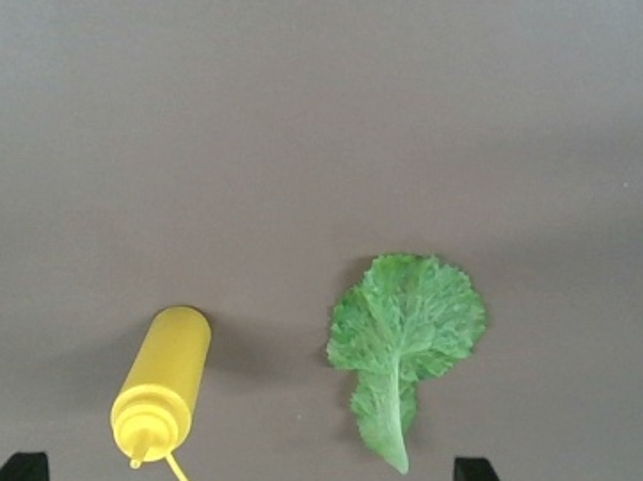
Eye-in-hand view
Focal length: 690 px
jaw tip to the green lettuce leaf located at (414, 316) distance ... 0.37 m.
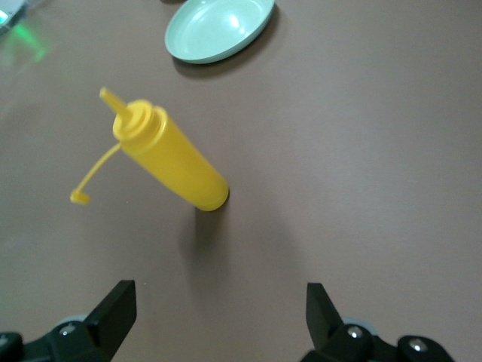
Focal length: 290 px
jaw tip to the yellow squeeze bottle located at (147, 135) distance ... 0.14 m.
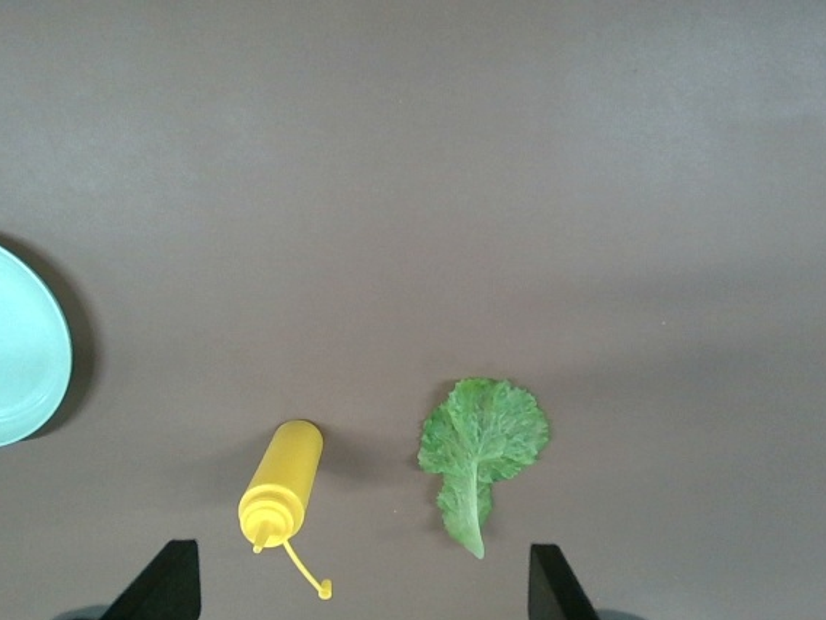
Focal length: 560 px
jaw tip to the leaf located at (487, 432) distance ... 0.37 m.
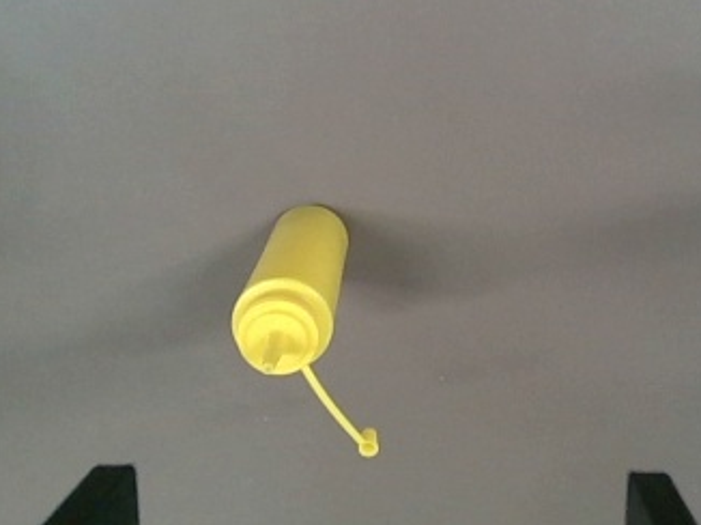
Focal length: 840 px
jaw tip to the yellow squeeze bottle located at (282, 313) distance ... 0.24 m.
